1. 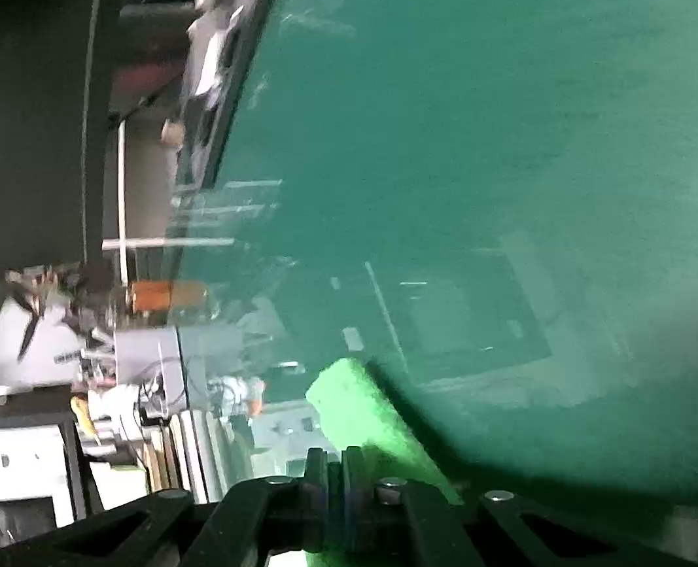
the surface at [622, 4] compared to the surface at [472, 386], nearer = surface at [622, 4]
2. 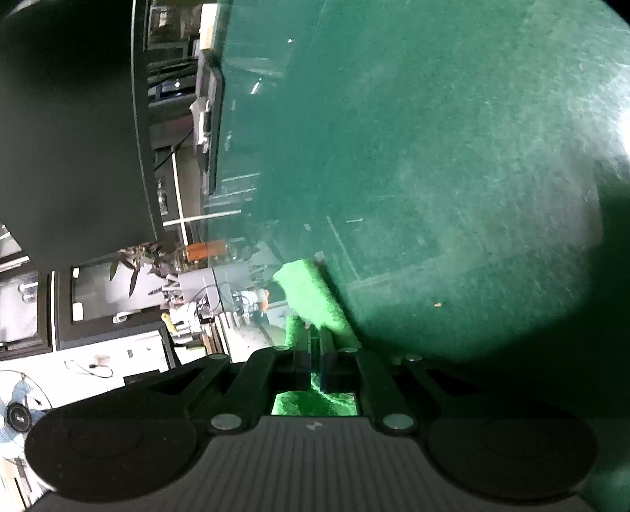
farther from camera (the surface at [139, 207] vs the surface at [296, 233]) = surface at [139, 207]
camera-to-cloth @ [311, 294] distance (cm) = 15.5
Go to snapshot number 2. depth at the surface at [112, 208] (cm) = 45.0
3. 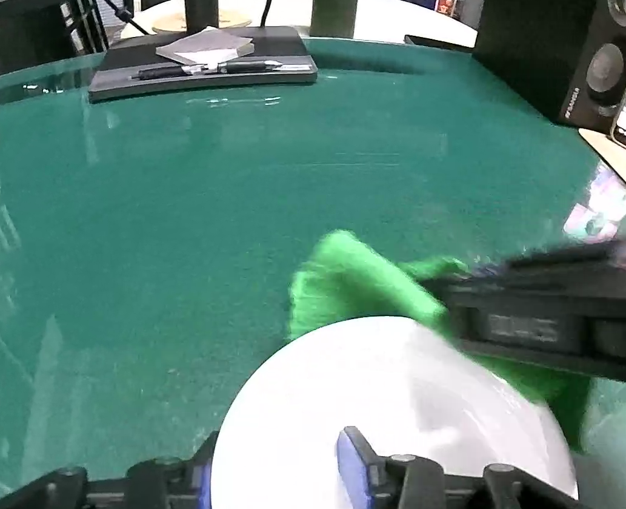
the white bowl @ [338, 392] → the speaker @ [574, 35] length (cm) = 48.1
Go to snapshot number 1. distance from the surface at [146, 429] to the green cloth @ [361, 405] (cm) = 61.0
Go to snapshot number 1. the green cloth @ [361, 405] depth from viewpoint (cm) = 15.8
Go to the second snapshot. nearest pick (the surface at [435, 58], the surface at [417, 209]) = surface at [435, 58]
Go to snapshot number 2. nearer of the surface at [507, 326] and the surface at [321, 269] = surface at [507, 326]
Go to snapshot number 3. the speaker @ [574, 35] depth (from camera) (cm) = 39.4
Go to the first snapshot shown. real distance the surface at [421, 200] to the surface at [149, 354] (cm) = 56.5
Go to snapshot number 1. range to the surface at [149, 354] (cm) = 63.5
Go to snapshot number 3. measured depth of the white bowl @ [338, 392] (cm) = 14.6
